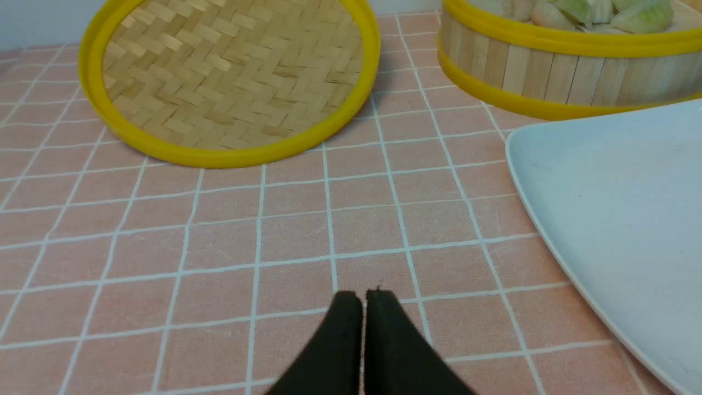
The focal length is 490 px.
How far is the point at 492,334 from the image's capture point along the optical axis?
0.869ft

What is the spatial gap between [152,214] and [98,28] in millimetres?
202

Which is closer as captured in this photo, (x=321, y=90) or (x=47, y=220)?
(x=47, y=220)

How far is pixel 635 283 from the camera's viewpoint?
277 mm

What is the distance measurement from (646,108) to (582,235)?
141mm

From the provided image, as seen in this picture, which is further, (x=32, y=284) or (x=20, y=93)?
(x=20, y=93)

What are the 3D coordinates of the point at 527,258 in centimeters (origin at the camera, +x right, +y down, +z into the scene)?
(10.6, 3.4, 30.2)

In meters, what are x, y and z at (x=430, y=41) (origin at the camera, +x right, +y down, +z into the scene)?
(0.082, -0.173, 0.529)

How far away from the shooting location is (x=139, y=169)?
1.275 feet

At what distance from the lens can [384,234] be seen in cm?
32.3

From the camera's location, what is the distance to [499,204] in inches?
13.34

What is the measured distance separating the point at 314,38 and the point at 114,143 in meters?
0.202

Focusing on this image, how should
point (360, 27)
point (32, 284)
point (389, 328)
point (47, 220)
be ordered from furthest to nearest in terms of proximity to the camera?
1. point (360, 27)
2. point (47, 220)
3. point (32, 284)
4. point (389, 328)

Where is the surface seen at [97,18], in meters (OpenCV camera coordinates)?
(-0.226, -0.163, 0.439)

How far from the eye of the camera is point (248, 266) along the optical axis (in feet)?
1.012

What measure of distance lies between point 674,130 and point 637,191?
0.081 m

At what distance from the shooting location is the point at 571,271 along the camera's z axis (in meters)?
0.267

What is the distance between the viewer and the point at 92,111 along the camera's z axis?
46.1 cm

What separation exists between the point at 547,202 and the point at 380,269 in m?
0.121

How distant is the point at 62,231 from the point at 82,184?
0.051 m

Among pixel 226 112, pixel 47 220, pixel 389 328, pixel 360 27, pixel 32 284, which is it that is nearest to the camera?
pixel 389 328

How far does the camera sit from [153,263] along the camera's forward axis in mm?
315

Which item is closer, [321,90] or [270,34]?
[321,90]
